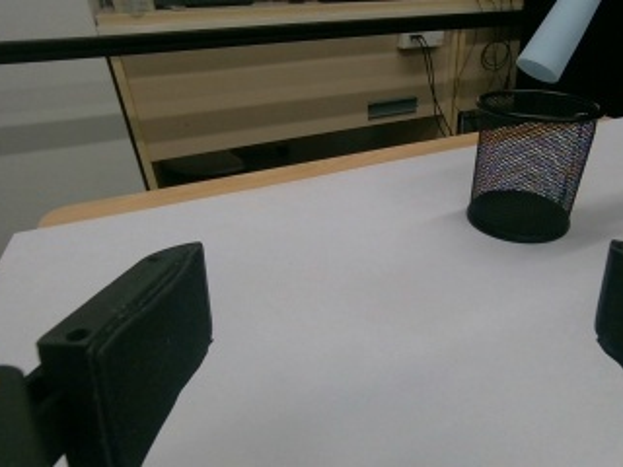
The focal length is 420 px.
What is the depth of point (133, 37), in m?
0.930
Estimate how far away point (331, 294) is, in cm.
27.5
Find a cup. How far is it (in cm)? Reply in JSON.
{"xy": [538, 123], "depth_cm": 27.9}
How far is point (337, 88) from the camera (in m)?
1.490
